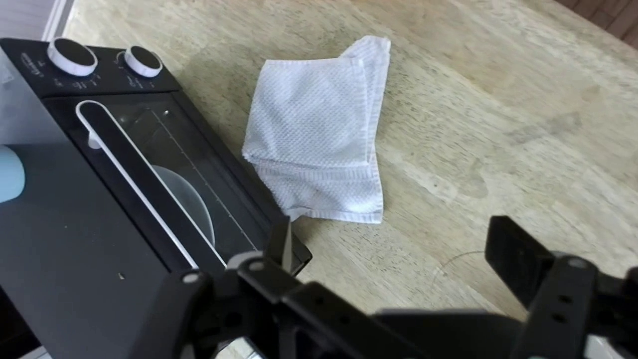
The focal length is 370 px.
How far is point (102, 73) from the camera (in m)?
0.403
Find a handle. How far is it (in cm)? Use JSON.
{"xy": [149, 185], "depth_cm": 31.0}
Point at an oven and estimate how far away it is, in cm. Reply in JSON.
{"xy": [75, 225], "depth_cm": 34.2}
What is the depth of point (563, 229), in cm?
40.8
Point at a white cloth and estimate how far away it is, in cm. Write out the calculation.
Pixel: (314, 119)
Opposite edges: (311, 216), (317, 60)
Apparent size = sqrt((317 - 311)^2 + (216 - 60)^2) = 156 px
True size ≈ 19.8 cm
Distance from the camera = focal length * true size / apparent size = 370 * 19.8 / 156 = 47.0 cm
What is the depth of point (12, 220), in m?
0.374
